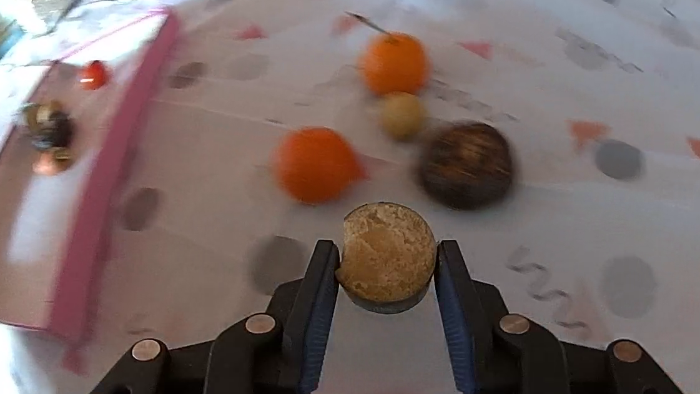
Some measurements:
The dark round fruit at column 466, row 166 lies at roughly 16.6 cm from the camera.
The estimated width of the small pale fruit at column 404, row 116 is 2.6 cm.
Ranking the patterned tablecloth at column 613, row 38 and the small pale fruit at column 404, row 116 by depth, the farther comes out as the patterned tablecloth.
